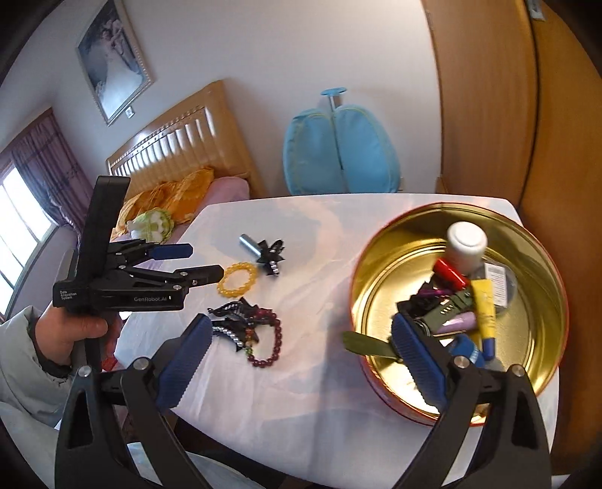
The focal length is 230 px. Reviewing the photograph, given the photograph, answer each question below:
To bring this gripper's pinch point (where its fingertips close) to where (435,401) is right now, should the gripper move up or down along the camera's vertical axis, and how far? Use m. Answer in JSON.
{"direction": "down", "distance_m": 0.018}

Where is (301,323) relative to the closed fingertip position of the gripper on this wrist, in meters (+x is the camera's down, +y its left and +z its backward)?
(0.061, 0.004, -0.175)

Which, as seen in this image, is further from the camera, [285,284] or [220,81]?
[220,81]

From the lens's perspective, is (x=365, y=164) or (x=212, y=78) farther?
(x=212, y=78)

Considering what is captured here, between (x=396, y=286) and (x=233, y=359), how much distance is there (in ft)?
0.812

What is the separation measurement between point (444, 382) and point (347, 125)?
2.706 ft

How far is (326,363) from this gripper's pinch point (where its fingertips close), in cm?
16.4

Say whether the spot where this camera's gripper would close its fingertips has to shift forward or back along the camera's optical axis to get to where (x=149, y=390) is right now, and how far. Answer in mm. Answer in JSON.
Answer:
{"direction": "back", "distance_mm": 73}

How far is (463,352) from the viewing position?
16.5cm

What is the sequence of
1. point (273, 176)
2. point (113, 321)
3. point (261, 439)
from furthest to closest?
point (273, 176), point (261, 439), point (113, 321)

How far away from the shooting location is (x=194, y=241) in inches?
20.74

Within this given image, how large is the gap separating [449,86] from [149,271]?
1036 millimetres

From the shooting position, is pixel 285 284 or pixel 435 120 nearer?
pixel 285 284

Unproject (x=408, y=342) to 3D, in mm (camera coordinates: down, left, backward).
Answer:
(41, -47, -90)

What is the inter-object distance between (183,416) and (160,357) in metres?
0.281

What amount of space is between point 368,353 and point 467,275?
195 millimetres

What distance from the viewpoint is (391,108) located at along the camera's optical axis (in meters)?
0.871

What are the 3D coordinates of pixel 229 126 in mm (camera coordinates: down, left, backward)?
(-691, 409, -1107)

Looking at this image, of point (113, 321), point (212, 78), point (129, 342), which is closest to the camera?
point (113, 321)

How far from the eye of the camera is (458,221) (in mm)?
274

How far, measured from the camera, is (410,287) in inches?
11.36

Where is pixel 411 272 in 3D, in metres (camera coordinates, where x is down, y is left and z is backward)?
(0.030, -0.154, -0.303)

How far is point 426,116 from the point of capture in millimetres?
837

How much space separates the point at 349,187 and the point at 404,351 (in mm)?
842

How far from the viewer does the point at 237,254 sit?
0.445m

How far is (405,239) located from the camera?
30.4cm

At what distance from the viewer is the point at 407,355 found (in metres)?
0.089
